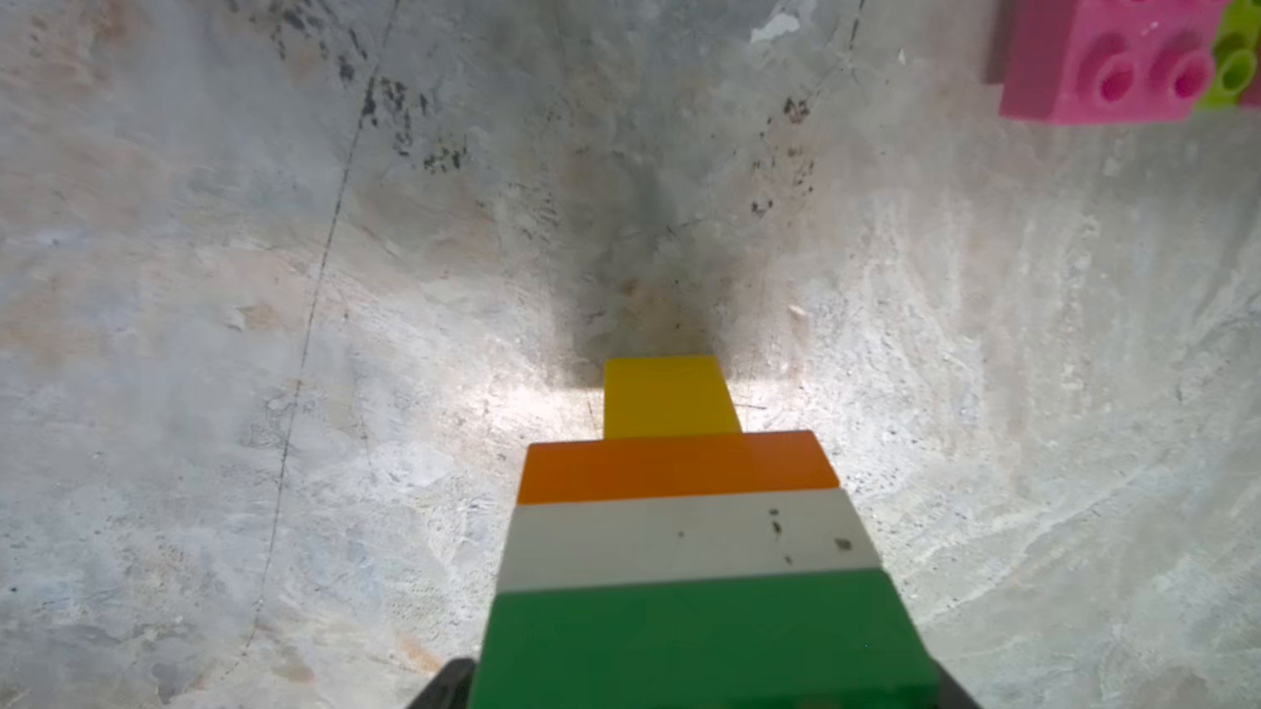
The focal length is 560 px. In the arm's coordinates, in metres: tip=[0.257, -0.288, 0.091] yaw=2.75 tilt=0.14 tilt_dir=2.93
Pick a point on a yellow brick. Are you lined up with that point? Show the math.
Yellow brick: pixel (668, 397)
Where the gripper would land: (689, 678)
Gap right in the image ≈ 0.002 m
Gap up in the image ≈ 0.020 m
Image right, in the arm's axes = (cos(yaw), sin(yaw)) = (cos(2.75), sin(2.75)) = (-0.924, 0.382)
Image up, in the arm's axes = (-sin(yaw), cos(yaw)) = (-0.382, -0.924)
Move = gap right × image right + gap up × image up = 0.002 × (-0.924, 0.382) + 0.020 × (-0.382, -0.924) = (-0.009, -0.018) m
Target = tip + move = (0.257, -0.288) + (-0.009, -0.018) = (0.248, -0.306) m
Length of the move = √((-0.009)² + (-0.018)²) = 0.02012 m
Lined up (within 0.02 m)? 0.02012 ≥ 0.02, so no
